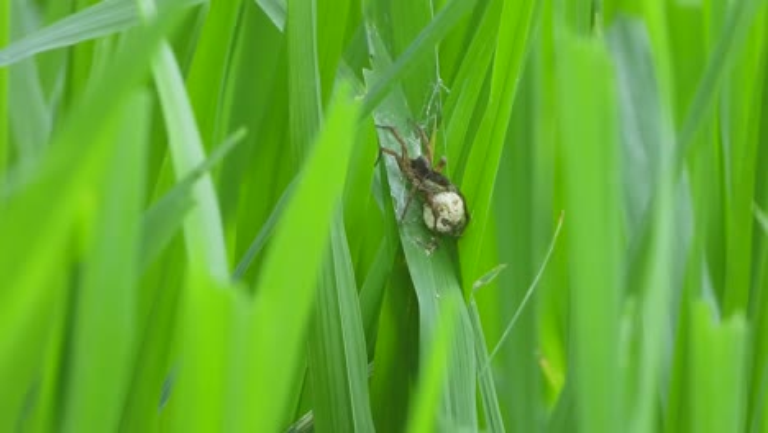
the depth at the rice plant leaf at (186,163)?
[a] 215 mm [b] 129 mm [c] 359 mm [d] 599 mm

a

